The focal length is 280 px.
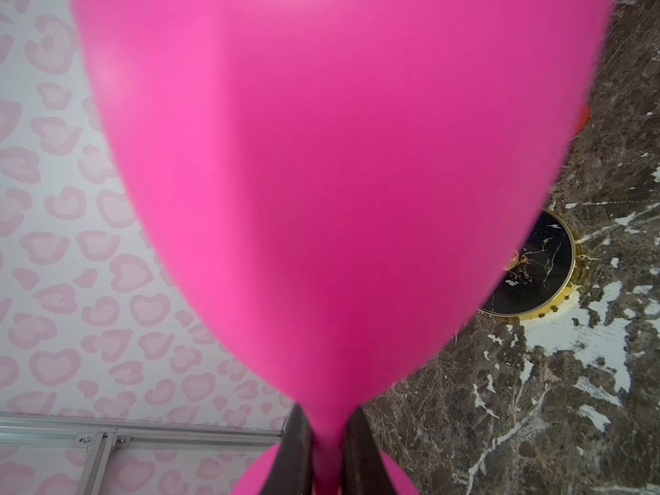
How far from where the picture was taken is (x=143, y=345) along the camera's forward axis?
577 mm

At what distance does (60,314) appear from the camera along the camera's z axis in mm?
507

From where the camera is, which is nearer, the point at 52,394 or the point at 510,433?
the point at 510,433

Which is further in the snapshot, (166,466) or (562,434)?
(166,466)

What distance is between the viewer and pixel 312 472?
7.1 cm

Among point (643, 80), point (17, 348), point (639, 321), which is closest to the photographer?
point (639, 321)

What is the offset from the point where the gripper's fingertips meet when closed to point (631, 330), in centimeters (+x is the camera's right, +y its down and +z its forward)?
(31.3, 2.9, 19.7)

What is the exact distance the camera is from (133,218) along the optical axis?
532 mm

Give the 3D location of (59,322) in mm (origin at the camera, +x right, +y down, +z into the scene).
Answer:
(-503, 131, 508)

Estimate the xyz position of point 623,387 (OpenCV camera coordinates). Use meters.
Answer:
(0.293, 0.131, 0.283)

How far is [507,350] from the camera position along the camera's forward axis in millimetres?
374

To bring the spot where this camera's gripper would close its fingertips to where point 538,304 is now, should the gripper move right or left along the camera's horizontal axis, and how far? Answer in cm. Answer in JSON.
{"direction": "right", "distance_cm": 25.8}

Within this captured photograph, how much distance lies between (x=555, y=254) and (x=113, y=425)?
0.821 meters

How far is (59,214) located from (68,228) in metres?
0.025

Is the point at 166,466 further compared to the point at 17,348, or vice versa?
the point at 166,466

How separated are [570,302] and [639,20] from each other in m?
0.370

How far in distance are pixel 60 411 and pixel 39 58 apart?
1.946 feet

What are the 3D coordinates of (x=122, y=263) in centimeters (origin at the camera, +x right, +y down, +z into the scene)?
(-40.6, 2.9, 53.7)

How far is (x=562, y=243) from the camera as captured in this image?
0.346m

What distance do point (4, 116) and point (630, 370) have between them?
0.891 meters

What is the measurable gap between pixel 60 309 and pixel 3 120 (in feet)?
1.009

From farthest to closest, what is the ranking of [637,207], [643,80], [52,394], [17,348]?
1. [52,394]
2. [17,348]
3. [643,80]
4. [637,207]

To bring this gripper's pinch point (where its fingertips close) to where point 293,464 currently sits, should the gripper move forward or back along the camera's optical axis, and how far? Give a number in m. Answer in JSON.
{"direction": "back", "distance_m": 0.031}

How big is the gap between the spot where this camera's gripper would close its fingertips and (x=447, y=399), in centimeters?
40.0

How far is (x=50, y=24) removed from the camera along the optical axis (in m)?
0.440

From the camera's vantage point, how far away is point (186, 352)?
617mm

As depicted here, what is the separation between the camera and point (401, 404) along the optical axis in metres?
0.474
